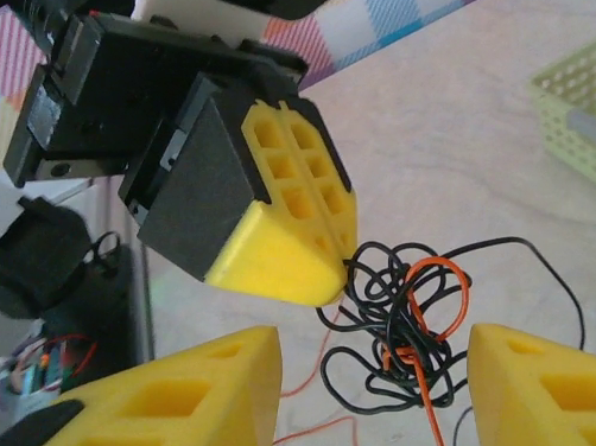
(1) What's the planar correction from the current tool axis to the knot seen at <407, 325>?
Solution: Right 1.1 centimetres / down 3.2 centimetres
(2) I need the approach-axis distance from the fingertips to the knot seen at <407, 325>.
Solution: Around 3.9 centimetres
